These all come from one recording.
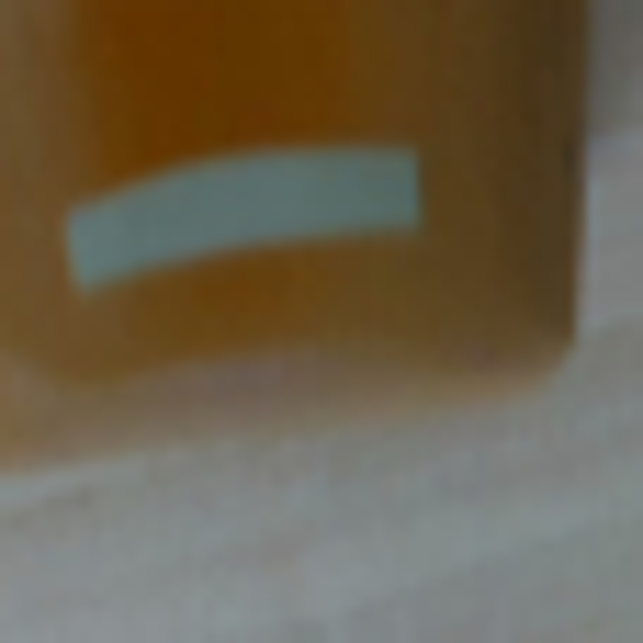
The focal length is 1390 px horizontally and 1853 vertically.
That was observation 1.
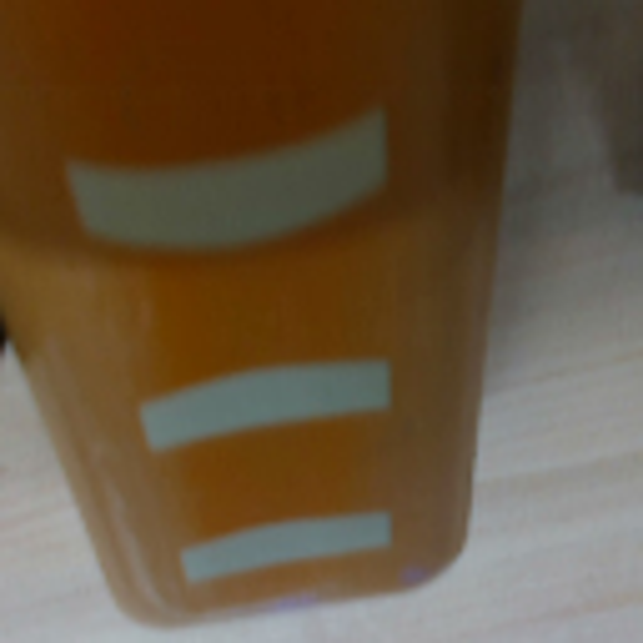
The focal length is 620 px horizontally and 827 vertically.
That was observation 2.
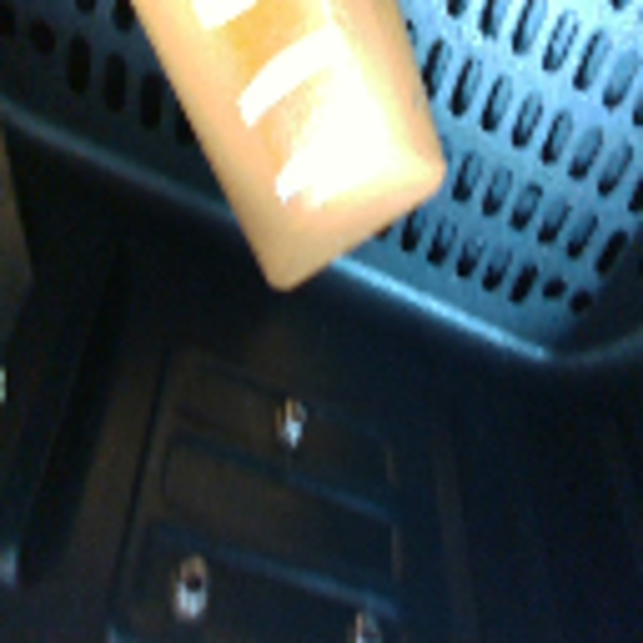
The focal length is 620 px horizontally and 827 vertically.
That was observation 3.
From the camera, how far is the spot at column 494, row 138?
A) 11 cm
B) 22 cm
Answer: B
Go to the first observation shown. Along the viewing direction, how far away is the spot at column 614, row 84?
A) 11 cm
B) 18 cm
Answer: A
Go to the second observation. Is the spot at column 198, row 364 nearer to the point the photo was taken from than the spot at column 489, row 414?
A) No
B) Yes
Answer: B
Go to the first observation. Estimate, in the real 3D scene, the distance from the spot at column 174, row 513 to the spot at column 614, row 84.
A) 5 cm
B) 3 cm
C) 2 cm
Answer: A
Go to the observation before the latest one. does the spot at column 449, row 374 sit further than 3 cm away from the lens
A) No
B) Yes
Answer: B
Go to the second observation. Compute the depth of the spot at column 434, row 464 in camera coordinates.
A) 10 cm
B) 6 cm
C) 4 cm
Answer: B
